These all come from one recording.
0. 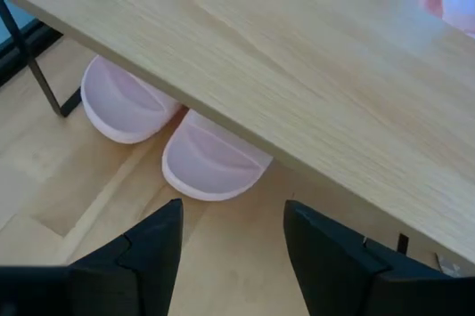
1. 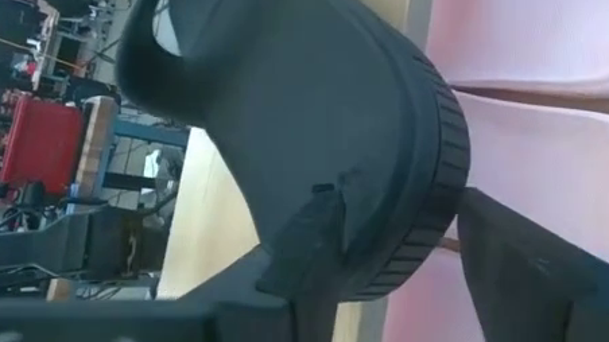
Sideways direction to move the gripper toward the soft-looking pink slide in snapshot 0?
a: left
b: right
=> a
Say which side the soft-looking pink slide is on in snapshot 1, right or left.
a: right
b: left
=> a
